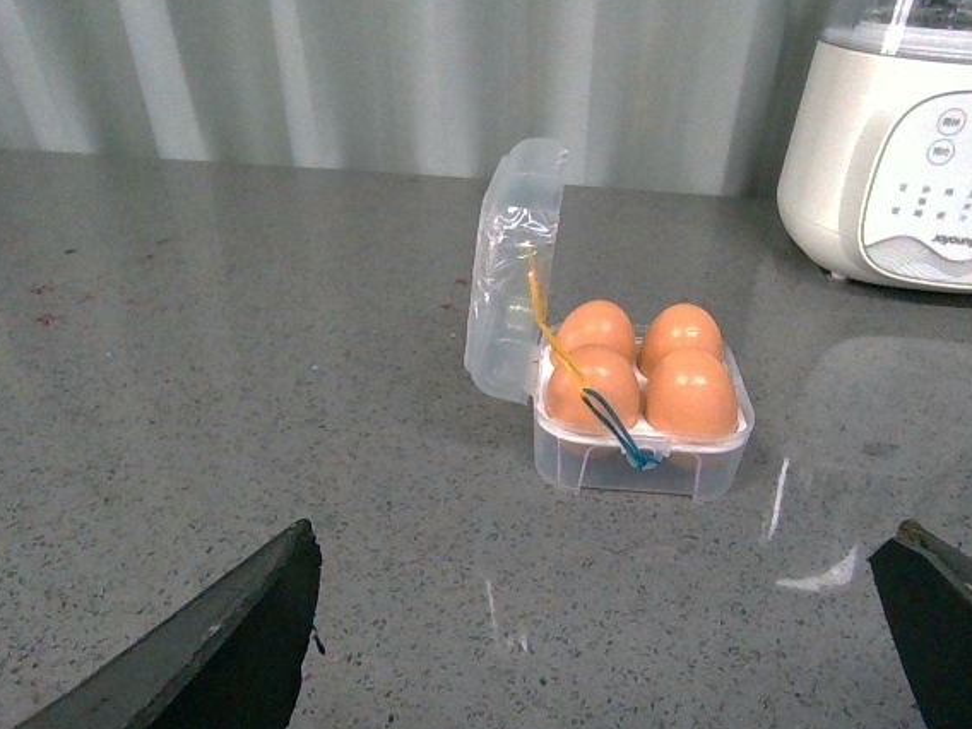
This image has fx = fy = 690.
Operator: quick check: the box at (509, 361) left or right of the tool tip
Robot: Left
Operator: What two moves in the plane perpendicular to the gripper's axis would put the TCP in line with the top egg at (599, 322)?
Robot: 0.022 m right, 0.063 m down
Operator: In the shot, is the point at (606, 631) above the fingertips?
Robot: No
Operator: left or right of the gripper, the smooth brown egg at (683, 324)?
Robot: Right
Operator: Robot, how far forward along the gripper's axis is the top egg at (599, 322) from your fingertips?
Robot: Roughly 0.229 m
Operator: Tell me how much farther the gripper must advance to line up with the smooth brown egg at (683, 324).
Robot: Roughly 0.229 m
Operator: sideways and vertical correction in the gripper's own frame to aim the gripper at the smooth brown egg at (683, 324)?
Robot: 0.063 m right, 0.064 m down
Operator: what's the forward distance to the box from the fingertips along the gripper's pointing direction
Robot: Roughly 0.192 m
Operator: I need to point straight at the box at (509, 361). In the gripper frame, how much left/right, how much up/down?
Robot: 0.020 m left, 0.066 m down
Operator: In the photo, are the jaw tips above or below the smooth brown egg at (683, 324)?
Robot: Below
